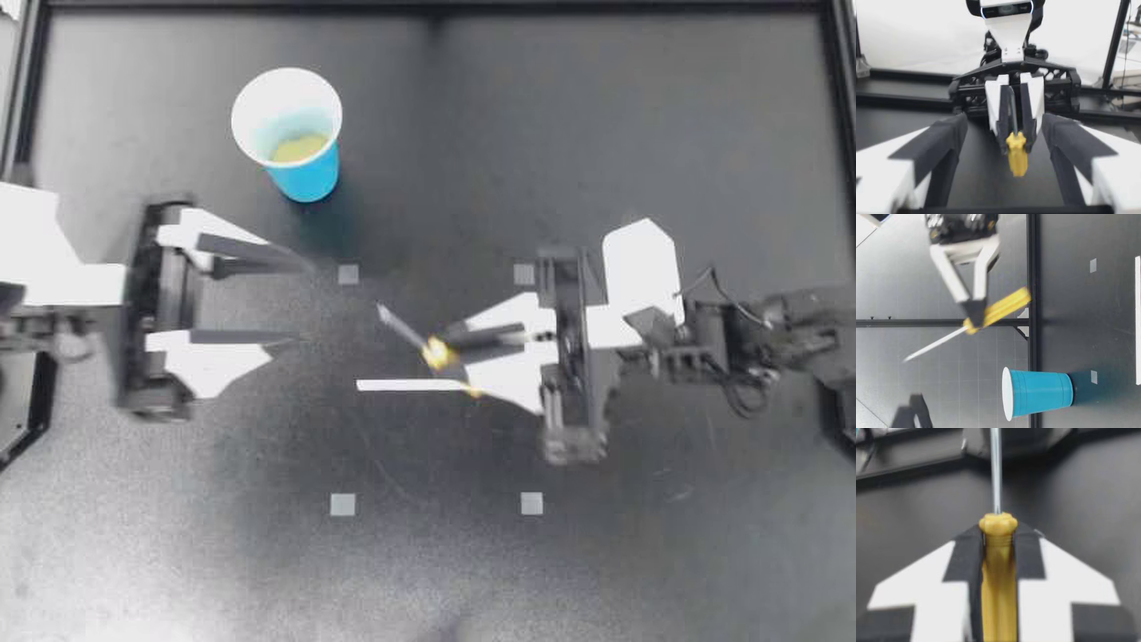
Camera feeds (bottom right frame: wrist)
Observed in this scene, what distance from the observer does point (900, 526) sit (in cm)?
49.2

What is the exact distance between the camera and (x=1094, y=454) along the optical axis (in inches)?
21.27

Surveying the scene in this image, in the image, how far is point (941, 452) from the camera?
0.649 metres

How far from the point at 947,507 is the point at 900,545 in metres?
0.092

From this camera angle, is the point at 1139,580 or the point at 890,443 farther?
the point at 890,443

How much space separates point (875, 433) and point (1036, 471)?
0.413m

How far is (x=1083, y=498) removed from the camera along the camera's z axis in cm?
45.9

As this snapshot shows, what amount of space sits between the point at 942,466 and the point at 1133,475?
1.031 ft

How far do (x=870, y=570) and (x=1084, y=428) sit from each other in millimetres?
410

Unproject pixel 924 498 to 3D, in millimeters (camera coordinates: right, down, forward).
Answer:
(-118, -58, 538)

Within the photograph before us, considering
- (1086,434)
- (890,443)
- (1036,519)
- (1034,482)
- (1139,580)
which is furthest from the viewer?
(890,443)

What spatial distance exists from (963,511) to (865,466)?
30.0 centimetres

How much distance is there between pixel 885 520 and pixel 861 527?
37 mm

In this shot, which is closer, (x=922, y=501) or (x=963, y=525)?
(x=963, y=525)

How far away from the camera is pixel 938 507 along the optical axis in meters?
0.509

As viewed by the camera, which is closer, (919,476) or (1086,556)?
(1086,556)

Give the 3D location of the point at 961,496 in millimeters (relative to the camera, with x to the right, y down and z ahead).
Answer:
(-57, -60, 523)

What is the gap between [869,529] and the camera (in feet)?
1.640

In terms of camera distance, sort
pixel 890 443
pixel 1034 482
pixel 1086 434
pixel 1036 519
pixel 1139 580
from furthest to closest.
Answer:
pixel 890 443 > pixel 1086 434 > pixel 1034 482 > pixel 1036 519 > pixel 1139 580

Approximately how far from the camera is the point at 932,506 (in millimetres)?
514

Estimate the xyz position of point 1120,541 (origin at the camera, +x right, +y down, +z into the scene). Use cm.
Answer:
(13.8, 0.8, 38.8)

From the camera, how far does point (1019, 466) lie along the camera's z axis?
557 mm

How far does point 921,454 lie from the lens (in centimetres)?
66.2
